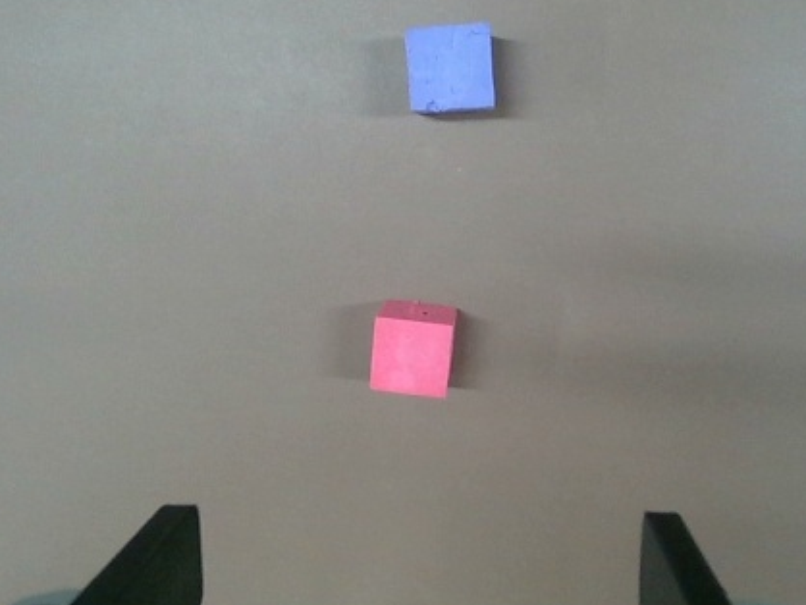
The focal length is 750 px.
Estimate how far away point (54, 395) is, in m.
0.653
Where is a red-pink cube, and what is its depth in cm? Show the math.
Position in the image: (417, 349)
Edges: (407, 393), (419, 303)
Size in the image = sqrt((419 - 407)**2 + (393 - 303)**2) = 91 px
True size ~ 7.3 cm
Depth = focal length * true size / size in the image = 750 * 7.3 / 91 = 60.2 cm
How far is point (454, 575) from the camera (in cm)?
67.1
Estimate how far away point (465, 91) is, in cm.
54.1
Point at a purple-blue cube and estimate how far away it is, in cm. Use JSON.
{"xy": [450, 66], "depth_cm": 53.8}
